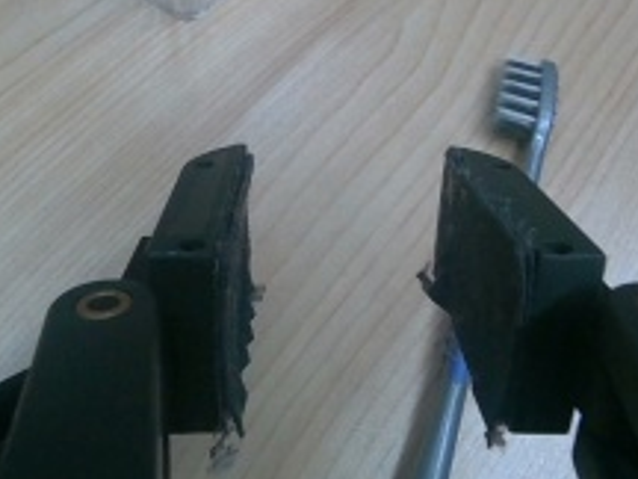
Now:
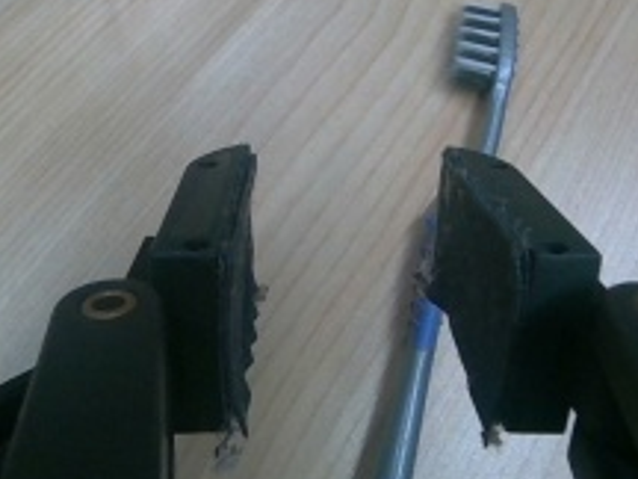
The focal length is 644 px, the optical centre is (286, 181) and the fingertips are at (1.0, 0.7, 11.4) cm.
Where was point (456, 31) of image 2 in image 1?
[498, 83]
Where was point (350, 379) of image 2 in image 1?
[384, 408]
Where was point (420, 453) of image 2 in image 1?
out of view
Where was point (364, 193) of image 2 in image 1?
[405, 231]
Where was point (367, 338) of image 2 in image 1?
[403, 369]
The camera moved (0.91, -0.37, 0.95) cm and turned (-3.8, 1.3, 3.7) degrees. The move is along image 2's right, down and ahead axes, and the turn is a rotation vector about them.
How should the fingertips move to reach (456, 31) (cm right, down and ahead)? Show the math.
In image 1: (498, 83)
Lens distortion: small, but there's too little parallax to triangulate reliably
Estimated depth ≈ 19.7 cm
Right of the camera = (x − centre x) × depth ÷ focal length = (456 − 286) × 19.7 ÷ 644 = 5.2 cm
Down from the camera = (y − centre y) × depth ÷ focal length = (31 − 181) × 19.7 ÷ 644 = -4.6 cm
From the fingertips = (right, down, depth) − fingertips = (5.2, -4.6, 19.7) − (1.0, 0.7, 11.4) = (4.2, -5.3, 8.3) cm
Between the fingers? no
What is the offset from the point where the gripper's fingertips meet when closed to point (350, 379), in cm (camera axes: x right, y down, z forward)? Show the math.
In image 1: (384, 408)
Lens distortion: small
With the camera's turn undone = (384, 408) rotated by (3.8, -1.3, -3.7) degrees = (380, 354)
Disparity in x = 380 − 350 = 30 px
Pixels from centre = 380 − 286 = 94 px
Depth = (focal length × move right − pixels from centre × move ahead) ÷ disparity = (644 × 0.91 − 94 × 0.95) ÷ 30 = (586.04 − 89.3) ÷ 30 = 496.74 ÷ 30 = 16.6 cm
Right of the camera = (x − centre x) × depth ÷ focal length = (350 − 286) × 16.6 ÷ 644 = 1.6 cm
Down from the camera = (y − centre y) × depth ÷ focal length = (379 − 181) × 16.6 ÷ 644 = 5.1 cm
From the fingertips = (right, down, depth) − fingertips = (1.6, 5.1, 16.6) − (1.0, 0.7, 11.4) = (0.6, 4.4, 5.2) cm
Between the fingers? no
